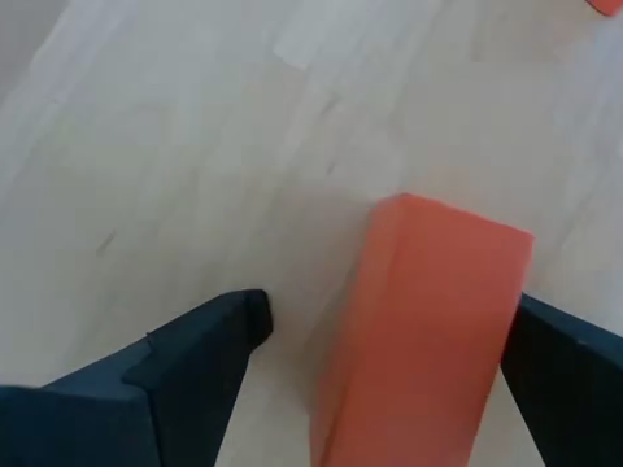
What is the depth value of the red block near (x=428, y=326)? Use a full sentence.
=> From the lens, the red block near (x=428, y=326) is about 8.8 cm away.
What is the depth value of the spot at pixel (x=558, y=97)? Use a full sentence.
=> From the lens, the spot at pixel (x=558, y=97) is about 11.0 cm away.
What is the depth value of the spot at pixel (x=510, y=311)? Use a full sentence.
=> From the lens, the spot at pixel (x=510, y=311) is about 8.6 cm away.
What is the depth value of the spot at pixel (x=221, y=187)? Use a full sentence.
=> From the lens, the spot at pixel (x=221, y=187) is about 10.8 cm away.
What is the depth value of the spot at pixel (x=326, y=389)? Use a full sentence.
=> From the lens, the spot at pixel (x=326, y=389) is about 10.2 cm away.
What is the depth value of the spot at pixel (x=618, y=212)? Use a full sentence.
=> From the lens, the spot at pixel (x=618, y=212) is about 11.0 cm away.
